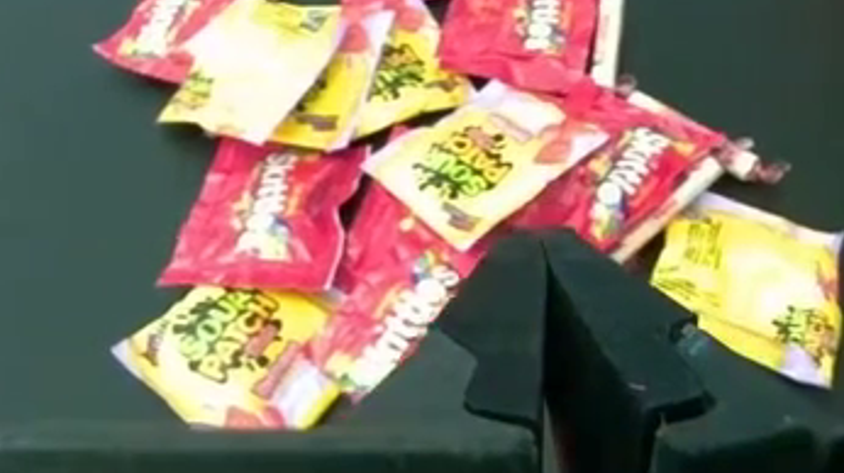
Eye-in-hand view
Query: Does the yellow candy packet at <218, 354> appear somewhere other than left of the photo's centre?
Result: No
Query: Sliding the yellow candy packet at <218, 354> straight sideways out of the frame, which way is the shorter trip, left or right?
Result: Left
